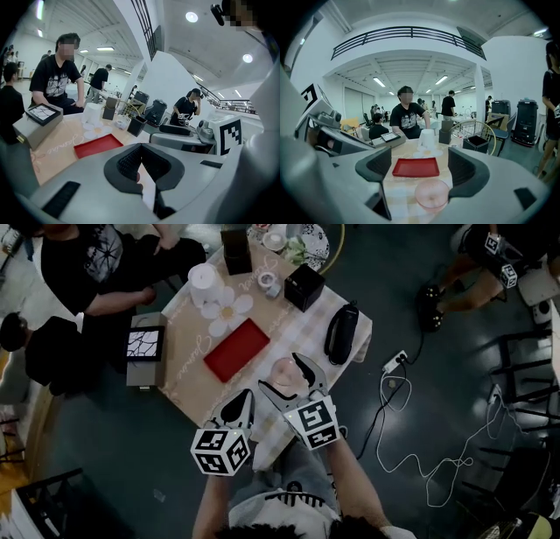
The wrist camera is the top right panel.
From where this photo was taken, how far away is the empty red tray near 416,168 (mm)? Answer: 256 mm.
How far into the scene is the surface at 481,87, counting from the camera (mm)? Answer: 1713 mm.
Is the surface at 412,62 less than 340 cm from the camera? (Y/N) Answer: Y.
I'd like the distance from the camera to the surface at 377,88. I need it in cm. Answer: 414.1 cm.
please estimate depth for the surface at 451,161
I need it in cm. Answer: 7.1 cm.
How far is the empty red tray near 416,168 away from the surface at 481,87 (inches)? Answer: 107.4 in.
